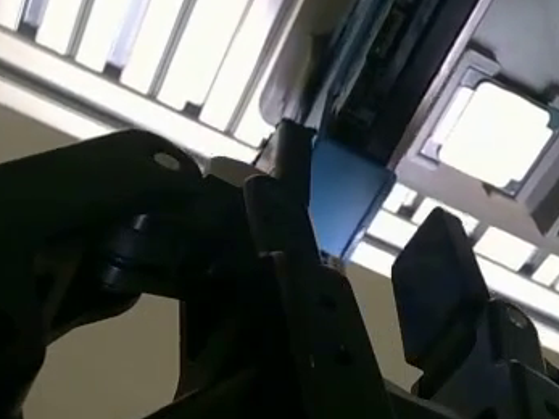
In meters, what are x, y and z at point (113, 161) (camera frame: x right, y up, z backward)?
(-0.026, 0.008, -0.105)

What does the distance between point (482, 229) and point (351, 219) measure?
0.205 m

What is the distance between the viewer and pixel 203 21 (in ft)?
0.977

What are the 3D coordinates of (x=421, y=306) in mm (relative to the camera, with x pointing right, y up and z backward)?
(31, -21, -135)

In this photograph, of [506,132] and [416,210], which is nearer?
[506,132]

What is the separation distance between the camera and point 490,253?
1.126 ft

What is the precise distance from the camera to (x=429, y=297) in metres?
0.134

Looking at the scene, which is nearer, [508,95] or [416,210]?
[508,95]

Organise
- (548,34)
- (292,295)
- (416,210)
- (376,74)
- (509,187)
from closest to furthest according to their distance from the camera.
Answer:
(292,295)
(376,74)
(548,34)
(509,187)
(416,210)

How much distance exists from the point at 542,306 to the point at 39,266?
1.091 ft

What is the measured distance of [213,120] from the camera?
32.2cm

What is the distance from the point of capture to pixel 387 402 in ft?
0.255

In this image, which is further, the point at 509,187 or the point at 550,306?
the point at 550,306

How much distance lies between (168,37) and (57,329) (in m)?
0.229

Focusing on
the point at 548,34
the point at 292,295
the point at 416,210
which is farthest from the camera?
the point at 416,210

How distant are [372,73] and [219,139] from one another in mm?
191

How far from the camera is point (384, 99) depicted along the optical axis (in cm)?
14.2

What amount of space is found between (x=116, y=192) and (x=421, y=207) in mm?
256

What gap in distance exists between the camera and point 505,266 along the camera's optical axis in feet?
1.134

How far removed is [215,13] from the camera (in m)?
0.295

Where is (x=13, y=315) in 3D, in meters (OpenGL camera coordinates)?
(-0.029, -0.011, -0.072)

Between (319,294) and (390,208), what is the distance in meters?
0.252

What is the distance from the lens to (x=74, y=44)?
31.1cm
